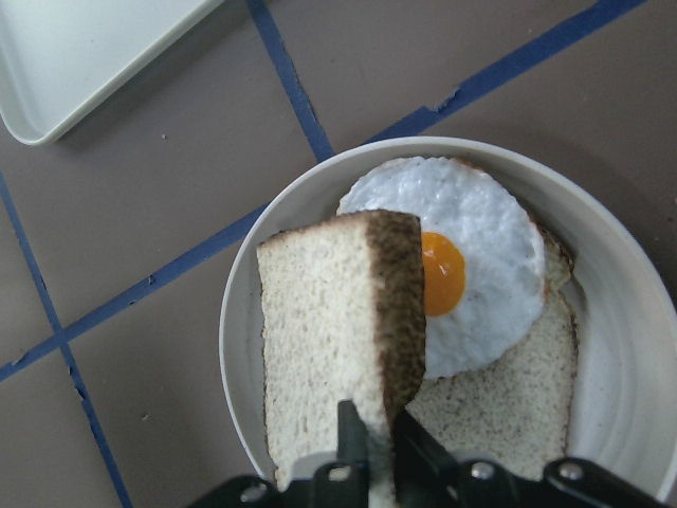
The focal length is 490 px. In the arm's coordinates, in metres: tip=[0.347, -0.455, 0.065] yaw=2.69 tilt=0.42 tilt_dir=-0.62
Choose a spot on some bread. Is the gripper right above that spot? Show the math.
Bread: pixel (329, 361)
Where the gripper would land: (421, 382)
Error right in the picture ≈ -0.013 m
Error up in the picture ≈ 0.024 m
Picture right, in the arm's axes = (cos(yaw), sin(yaw)) = (cos(2.69), sin(2.69)) = (-0.900, 0.436)
Picture up, in the arm's axes = (-sin(yaw), cos(yaw)) = (-0.436, -0.900)
Move = error right × picture right + error up × picture up = -0.013 × (-0.900, 0.436) + 0.024 × (-0.436, -0.900) = (0.001, -0.027) m
New position = tip + move = (0.347, -0.455) + (0.001, -0.027) = (0.348, -0.482) m
Distance to move = √(0.001² + (-0.027)²) = 0.027 m
Lined up (within 0.02 m)? 0.027 ≥ 0.02, so no
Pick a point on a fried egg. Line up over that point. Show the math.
Fried egg: pixel (467, 254)
Where the gripper would land: (421, 382)
Error right in the picture ≈ 0.021 m
Error up in the picture ≈ 0.055 m
Picture right, in the arm's axes = (cos(yaw), sin(yaw)) = (cos(2.69), sin(2.69)) = (-0.900, 0.436)
Picture up, in the arm's axes = (-sin(yaw), cos(yaw)) = (-0.436, -0.900)
Move = error right × picture right + error up × picture up = 0.021 × (-0.900, 0.436) + 0.055 × (-0.436, -0.900) = (-0.043, -0.040) m
New position = tip + move = (0.347, -0.455) + (-0.043, -0.040) = (0.304, -0.495) m
Distance to move = √((-0.043)² + (-0.040)²) = 0.059 m
Lined up already (within 0.02 m)? 0.059 ≥ 0.02, so no
